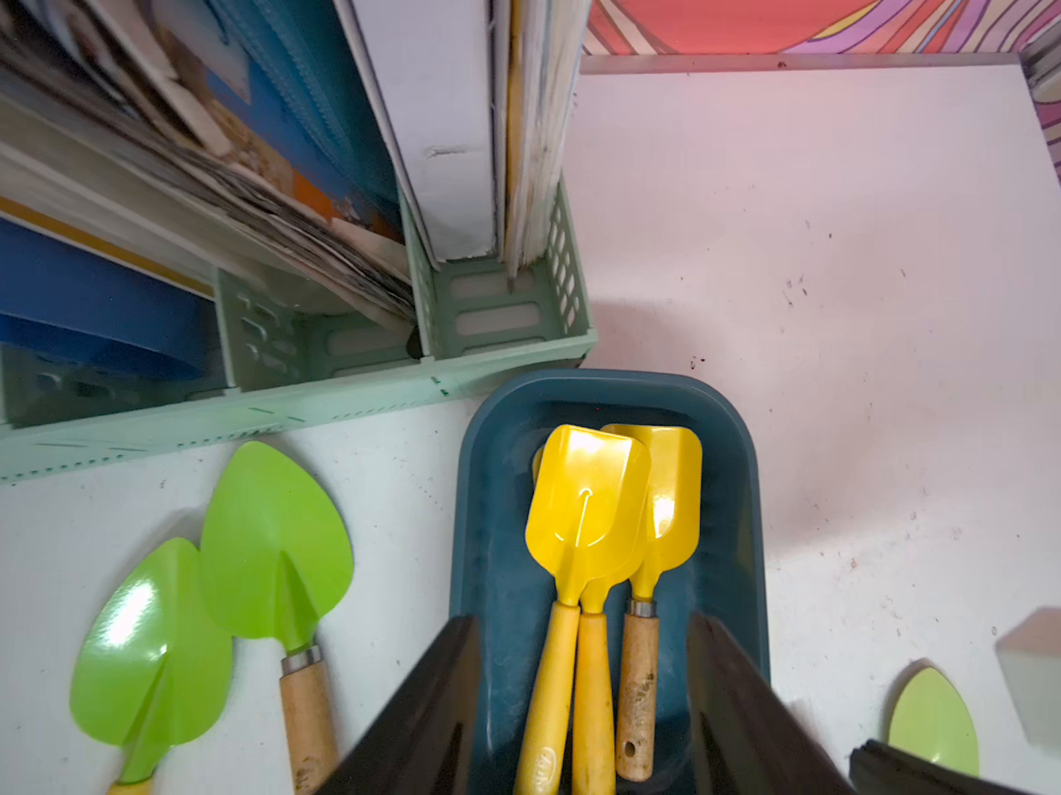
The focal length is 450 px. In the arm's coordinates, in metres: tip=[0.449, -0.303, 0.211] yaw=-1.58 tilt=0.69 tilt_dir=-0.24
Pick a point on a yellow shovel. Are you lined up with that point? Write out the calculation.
Yellow shovel: at (672, 511)
Going straight down, the gripper lands at: (526, 543)
Error right in the picture ≈ 0.089 m
Error up in the picture ≈ 0.016 m
Picture right, in the arm's axes = (cos(yaw), sin(yaw)) = (cos(-1.58), sin(-1.58)) = (-0.009, -1.000)
Picture up, in the arm's axes = (-sin(yaw), cos(yaw)) = (1.000, -0.009)
Move = error right × picture right + error up × picture up = 0.089 × (-0.009, -1.000) + 0.016 × (1.000, -0.009) = (0.015, -0.089) m
Goal = tip + move = (0.449, -0.303) + (0.015, -0.089) = (0.464, -0.392) m
Length of the move = √(0.015² + (-0.089)²) = 0.090 m
Lined up (within 0.02 m)? 0.090 ≥ 0.02, so no
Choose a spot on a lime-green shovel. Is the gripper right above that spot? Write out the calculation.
Lime-green shovel: at (274, 536)
Going straight down, the gripper lands at: (526, 543)
Error right in the picture ≈ -0.143 m
Error up in the picture ≈ 0.006 m
Picture right, in the arm's axes = (cos(yaw), sin(yaw)) = (cos(-1.58), sin(-1.58)) = (-0.009, -1.000)
Picture up, in the arm's axes = (-sin(yaw), cos(yaw)) = (1.000, -0.009)
Move = error right × picture right + error up × picture up = -0.143 × (-0.009, -1.000) + 0.006 × (1.000, -0.009) = (0.007, 0.143) m
Goal = tip + move = (0.449, -0.303) + (0.007, 0.143) = (0.456, -0.160) m
Length of the move = √(0.007² + 0.143²) = 0.143 m
Lined up (within 0.02 m)? 0.143 ≥ 0.02, so no
